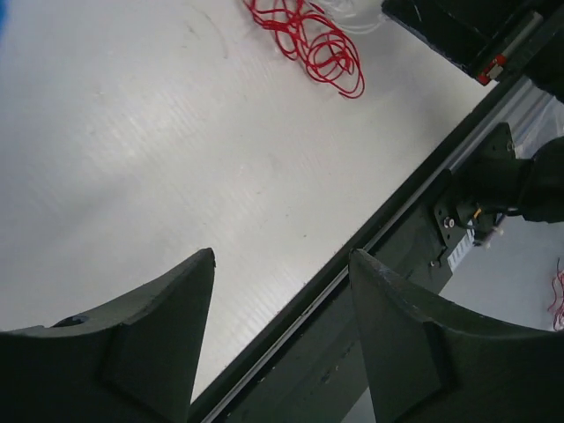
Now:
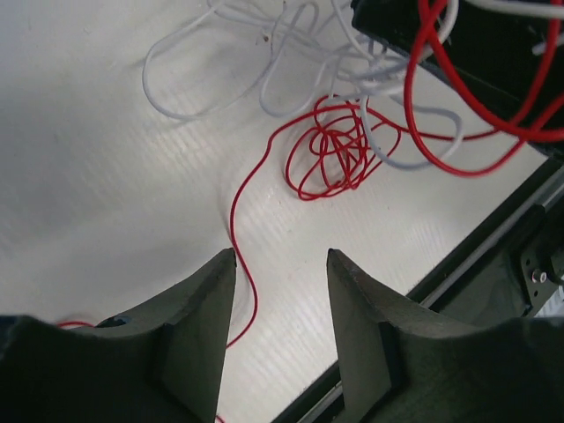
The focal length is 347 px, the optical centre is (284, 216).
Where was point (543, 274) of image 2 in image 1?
[451, 220]
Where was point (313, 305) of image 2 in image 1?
[280, 248]
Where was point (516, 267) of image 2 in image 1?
[433, 217]
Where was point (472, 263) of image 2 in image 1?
[399, 215]
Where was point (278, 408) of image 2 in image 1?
[260, 327]
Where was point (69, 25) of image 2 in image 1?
[100, 52]
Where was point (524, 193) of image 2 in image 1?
[435, 160]
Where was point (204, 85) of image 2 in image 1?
[192, 89]
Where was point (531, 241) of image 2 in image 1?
[442, 196]
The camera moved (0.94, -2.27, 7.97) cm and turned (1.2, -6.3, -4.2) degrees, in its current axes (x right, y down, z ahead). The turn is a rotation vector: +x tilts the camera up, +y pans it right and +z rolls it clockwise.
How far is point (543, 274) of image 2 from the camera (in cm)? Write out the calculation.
Match in image 1: (451, 220)
Lens distortion: small
Corrected for the turn = (451, 220) rotated by (-1.2, 6.3, 4.2) degrees = (500, 242)
Shift in x = 500 − 543 = -43 px
Pixels from centre = 500 − 284 = 216 px
Depth = (focal length × move right − pixels from centre × move ahead) ÷ shift = (347 × 0.94 − 216 × 7.97) ÷ (-43) = (326.18 − 1721.52) ÷ (-43) = -1395.34 ÷ (-43) = 32.4 cm
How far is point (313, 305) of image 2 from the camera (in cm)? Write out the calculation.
Match in image 1: (280, 248)
Lens distortion: small
Corrected for the turn = (280, 248) rotated by (-1.2, 6.3, 4.2) degrees = (316, 257)
Shift in y = 257 − 305 = -48 px
Pixels from centre = 257 − 216 = 41 px
Depth = (focal length × move down − pixels from centre × move ahead) ÷ shift = (347 × (-2.27) − 41 × 7.97) ÷ (-48) = (-787.69 − 326.77) ÷ (-48) = -1114.46 ÷ (-48) = 23.2 cm
